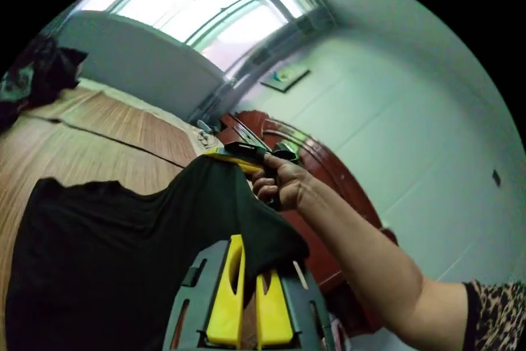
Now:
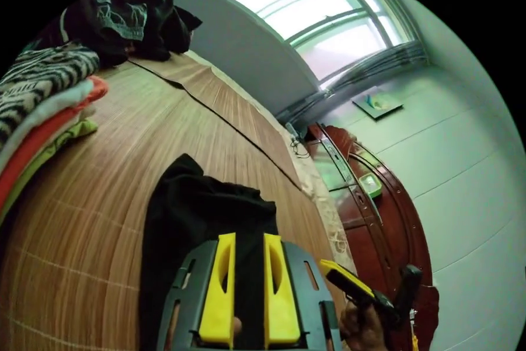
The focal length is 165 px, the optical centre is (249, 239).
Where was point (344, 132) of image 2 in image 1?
[255, 113]
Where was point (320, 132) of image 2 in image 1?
[231, 120]
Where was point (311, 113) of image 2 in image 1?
[222, 105]
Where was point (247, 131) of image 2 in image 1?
[126, 136]
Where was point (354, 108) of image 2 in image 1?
[262, 88]
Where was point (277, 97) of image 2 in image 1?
[185, 100]
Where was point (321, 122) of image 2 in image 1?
[234, 111]
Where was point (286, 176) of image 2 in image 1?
[178, 166]
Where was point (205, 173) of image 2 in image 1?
[62, 184]
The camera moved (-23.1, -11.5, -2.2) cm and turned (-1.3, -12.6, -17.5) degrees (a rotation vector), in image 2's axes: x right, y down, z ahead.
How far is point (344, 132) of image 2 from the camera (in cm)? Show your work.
Match in image 1: (255, 113)
Lens distortion: too large to triangulate
Depth by eye ~ 137.5 cm
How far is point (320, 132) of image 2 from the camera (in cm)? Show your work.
Match in image 1: (231, 120)
Lens distortion: too large to triangulate
Depth by eye ~ 142.2 cm
